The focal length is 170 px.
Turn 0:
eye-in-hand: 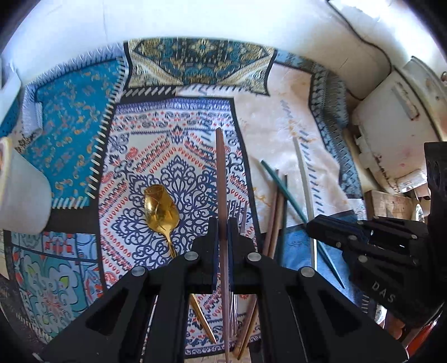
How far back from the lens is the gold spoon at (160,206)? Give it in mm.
150 mm.
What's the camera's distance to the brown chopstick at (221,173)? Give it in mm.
136 mm.
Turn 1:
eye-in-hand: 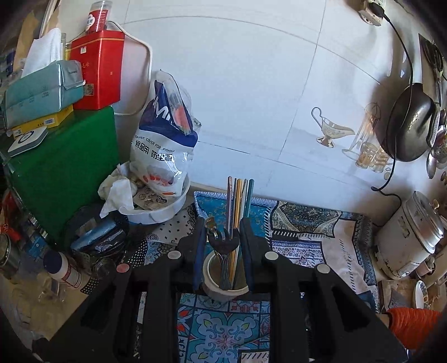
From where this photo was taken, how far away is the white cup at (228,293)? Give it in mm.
225 mm.
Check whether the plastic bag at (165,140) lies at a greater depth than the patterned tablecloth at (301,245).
Nope.
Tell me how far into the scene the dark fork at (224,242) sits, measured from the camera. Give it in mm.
118 mm.
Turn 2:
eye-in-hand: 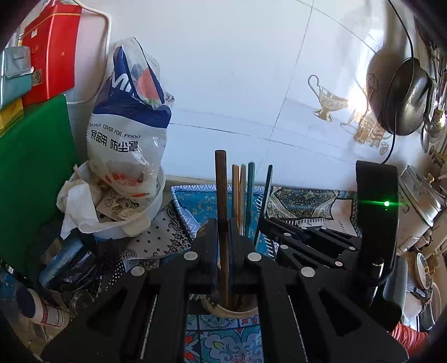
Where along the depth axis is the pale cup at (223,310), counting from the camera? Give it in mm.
160 mm.
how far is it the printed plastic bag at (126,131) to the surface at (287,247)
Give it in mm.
220 mm.
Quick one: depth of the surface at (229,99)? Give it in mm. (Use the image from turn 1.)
335 mm.
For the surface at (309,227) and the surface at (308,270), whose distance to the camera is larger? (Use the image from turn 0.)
The surface at (309,227).
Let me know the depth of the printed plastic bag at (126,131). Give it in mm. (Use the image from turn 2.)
184 mm.
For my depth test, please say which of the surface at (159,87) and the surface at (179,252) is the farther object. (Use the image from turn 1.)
The surface at (159,87).
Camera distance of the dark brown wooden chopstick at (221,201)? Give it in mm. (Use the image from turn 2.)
124 mm.
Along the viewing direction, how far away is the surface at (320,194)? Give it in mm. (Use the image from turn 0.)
221 mm.
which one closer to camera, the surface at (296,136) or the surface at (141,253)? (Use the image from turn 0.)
The surface at (141,253).
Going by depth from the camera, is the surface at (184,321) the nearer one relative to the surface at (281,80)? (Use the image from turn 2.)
Yep.
